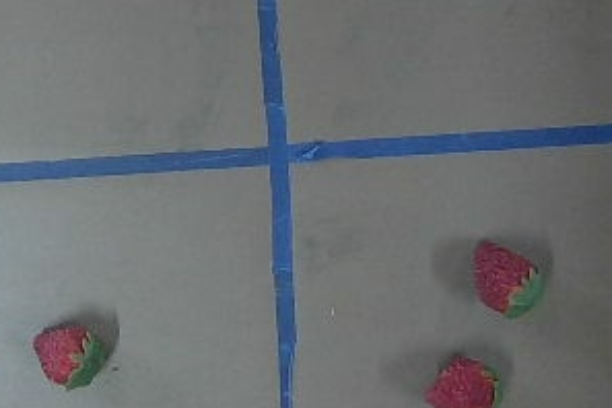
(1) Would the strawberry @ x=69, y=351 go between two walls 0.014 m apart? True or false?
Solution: False.
